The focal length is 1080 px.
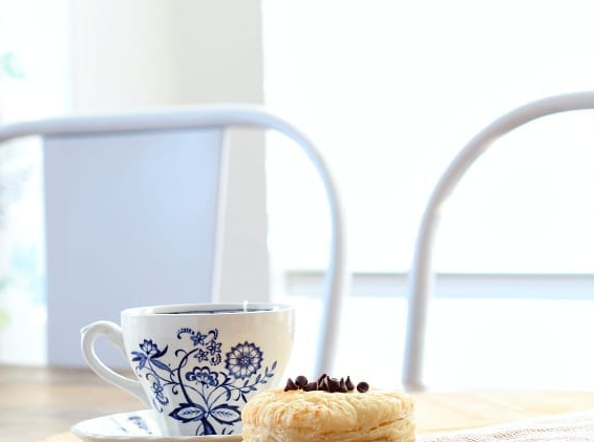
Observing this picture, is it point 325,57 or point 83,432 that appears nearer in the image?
point 83,432

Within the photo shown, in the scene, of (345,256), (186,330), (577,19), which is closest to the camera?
(186,330)

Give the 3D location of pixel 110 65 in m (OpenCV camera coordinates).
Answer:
(-0.45, -0.37, 2.61)

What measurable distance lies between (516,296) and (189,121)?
1.18 meters

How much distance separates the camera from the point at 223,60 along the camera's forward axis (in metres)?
2.58

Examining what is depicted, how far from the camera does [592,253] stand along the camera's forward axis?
7.15ft

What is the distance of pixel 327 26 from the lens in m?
2.48

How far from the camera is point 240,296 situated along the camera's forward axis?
2590 mm

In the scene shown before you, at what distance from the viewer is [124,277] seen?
129cm

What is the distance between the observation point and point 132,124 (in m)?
1.31

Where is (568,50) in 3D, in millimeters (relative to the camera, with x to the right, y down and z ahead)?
(560, -351, 2245)

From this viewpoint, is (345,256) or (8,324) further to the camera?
(8,324)

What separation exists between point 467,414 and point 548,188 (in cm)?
156

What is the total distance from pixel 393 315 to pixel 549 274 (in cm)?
38

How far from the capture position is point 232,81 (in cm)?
257

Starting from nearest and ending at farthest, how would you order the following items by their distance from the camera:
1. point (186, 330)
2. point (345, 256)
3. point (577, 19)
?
point (186, 330) < point (345, 256) < point (577, 19)

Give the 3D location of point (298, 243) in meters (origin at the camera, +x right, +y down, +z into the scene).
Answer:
(0.00, 0.05, 2.58)

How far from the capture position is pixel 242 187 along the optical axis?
8.35 feet

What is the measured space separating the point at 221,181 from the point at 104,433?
0.70 metres

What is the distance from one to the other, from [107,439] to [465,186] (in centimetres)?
180

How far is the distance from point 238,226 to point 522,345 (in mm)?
719

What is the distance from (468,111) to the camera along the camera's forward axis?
7.69 ft
